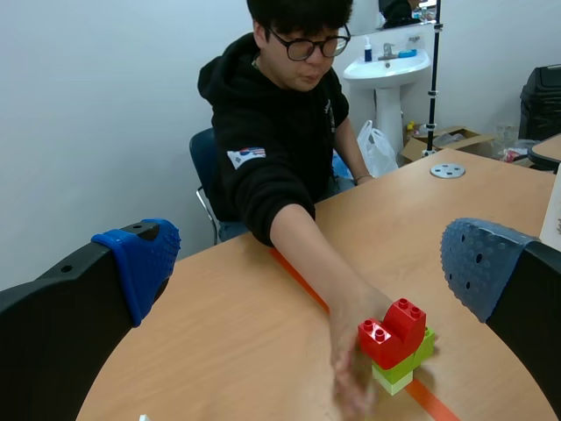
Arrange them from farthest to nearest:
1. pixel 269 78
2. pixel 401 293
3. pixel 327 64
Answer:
pixel 269 78, pixel 327 64, pixel 401 293

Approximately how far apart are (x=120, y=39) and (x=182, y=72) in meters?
0.181

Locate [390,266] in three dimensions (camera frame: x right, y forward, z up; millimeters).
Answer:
(172, 552, -79)

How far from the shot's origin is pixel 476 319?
1.441 feet

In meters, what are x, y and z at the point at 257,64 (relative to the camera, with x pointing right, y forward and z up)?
(-0.057, 0.754, 0.335)

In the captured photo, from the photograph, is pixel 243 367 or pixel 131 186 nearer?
pixel 243 367

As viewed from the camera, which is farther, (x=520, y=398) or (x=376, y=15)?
(x=376, y=15)

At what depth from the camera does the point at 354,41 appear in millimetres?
2390

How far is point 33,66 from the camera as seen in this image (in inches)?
29.33

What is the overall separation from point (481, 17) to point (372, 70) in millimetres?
699

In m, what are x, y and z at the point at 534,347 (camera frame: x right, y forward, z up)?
(0.060, 0.082, -0.031)

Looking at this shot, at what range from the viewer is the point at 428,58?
2.168 m

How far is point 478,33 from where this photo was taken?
213.3 cm

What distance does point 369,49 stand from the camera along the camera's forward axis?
7.758 feet

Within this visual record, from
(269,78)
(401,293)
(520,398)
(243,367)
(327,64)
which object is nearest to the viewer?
(520,398)

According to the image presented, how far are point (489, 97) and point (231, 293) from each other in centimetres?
248.2

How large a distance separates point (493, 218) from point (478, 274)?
24.20 inches

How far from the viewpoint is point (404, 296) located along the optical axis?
0.492 metres

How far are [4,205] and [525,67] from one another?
2.772 metres

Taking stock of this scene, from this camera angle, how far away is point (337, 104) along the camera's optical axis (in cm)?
97.6

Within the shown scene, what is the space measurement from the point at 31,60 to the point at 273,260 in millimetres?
685

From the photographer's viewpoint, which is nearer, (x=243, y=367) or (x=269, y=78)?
(x=243, y=367)

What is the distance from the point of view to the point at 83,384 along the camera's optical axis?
0.258ft
